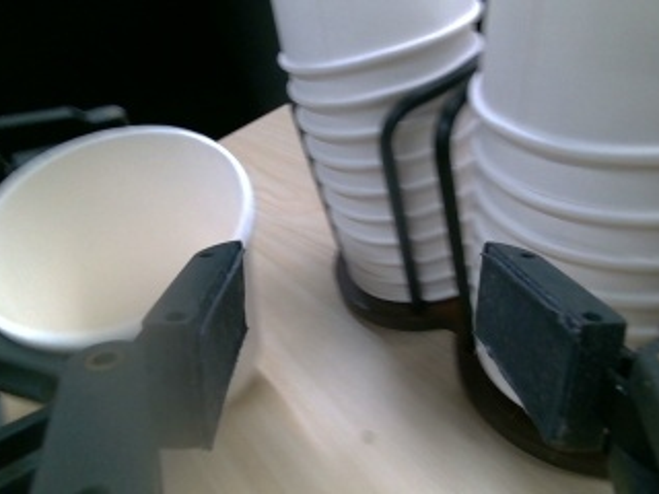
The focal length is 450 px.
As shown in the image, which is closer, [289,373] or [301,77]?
[301,77]

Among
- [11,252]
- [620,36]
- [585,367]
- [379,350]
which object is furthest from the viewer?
[379,350]

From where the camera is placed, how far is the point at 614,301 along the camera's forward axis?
0.406ft

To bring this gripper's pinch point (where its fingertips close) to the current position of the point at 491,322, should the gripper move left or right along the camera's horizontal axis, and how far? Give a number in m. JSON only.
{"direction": "right", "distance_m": 0.027}

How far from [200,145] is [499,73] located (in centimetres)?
10.4

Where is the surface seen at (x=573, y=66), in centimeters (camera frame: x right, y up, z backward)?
(5.4, 4.0, -9.9)

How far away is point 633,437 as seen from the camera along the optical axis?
2.58 inches

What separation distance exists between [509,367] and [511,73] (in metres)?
0.074

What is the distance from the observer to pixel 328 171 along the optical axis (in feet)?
0.698

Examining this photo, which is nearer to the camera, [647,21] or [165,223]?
[647,21]

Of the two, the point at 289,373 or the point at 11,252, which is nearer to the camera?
the point at 11,252

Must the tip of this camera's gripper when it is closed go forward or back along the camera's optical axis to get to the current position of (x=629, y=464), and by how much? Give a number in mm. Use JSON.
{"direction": "back", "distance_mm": 47}

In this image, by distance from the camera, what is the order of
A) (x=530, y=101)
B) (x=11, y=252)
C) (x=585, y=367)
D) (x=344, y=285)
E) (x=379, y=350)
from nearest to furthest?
(x=585, y=367)
(x=530, y=101)
(x=11, y=252)
(x=379, y=350)
(x=344, y=285)

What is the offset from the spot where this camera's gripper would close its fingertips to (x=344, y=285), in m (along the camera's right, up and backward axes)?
(0.002, -0.016, -0.157)

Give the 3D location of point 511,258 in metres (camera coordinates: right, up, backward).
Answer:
(0.037, -0.002, -0.091)

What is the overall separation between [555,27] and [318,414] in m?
0.185

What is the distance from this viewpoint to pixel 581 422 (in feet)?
0.240

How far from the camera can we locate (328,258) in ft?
1.019

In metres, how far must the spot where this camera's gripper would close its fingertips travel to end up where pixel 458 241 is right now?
0.076

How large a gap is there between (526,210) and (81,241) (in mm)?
162

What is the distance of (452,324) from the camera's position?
9.07 inches

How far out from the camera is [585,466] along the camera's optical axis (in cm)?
16.6

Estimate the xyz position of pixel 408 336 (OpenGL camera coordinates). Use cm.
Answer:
(4.2, -4.8, -24.0)

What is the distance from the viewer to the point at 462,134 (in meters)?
0.179

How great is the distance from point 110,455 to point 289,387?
0.632ft

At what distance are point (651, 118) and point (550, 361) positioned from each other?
0.059 meters

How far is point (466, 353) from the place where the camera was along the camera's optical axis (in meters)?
0.211
